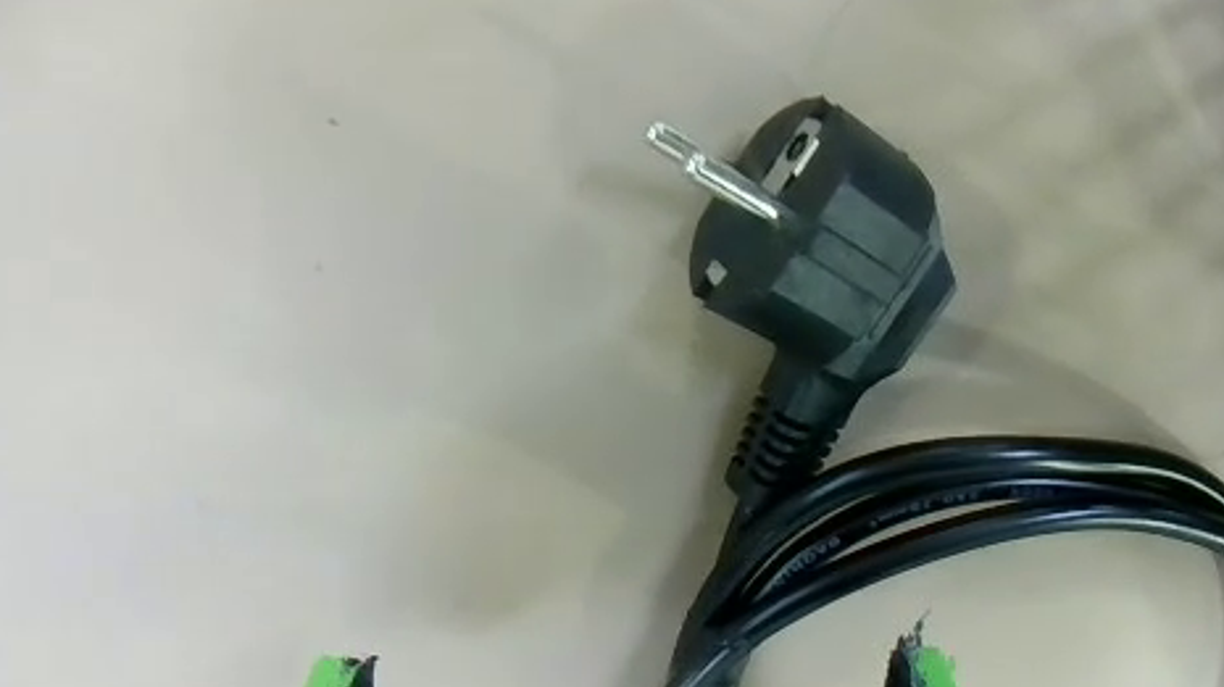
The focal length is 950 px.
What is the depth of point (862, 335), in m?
0.142
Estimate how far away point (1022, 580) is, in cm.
18.7
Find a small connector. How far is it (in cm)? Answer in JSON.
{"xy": [817, 243], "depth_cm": 13.1}
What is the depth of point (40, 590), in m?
0.176
